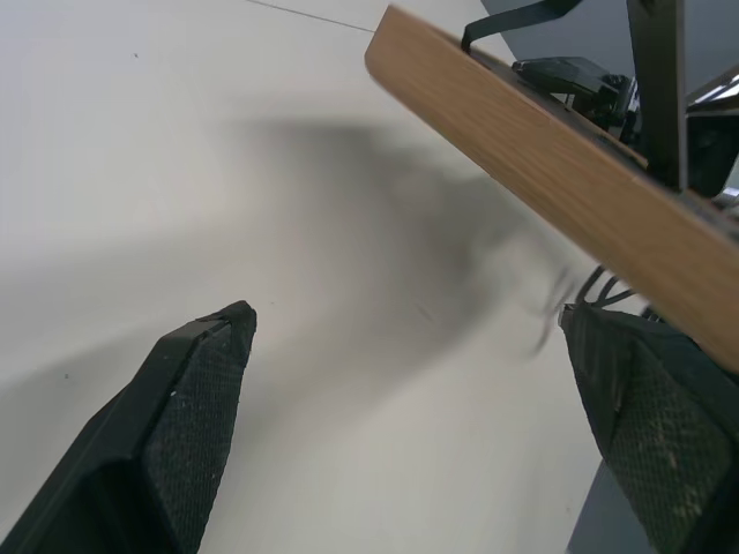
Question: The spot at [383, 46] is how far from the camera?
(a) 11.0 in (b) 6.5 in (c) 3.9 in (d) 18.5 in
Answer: (b) 6.5 in

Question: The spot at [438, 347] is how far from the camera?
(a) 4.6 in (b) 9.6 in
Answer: (b) 9.6 in

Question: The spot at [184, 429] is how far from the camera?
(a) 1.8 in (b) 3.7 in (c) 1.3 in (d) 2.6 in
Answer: (d) 2.6 in

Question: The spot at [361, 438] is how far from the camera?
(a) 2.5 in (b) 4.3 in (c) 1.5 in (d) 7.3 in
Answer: (d) 7.3 in

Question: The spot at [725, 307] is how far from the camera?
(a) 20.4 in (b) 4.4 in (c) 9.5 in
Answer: (b) 4.4 in

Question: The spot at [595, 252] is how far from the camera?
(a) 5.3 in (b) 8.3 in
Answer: (a) 5.3 in

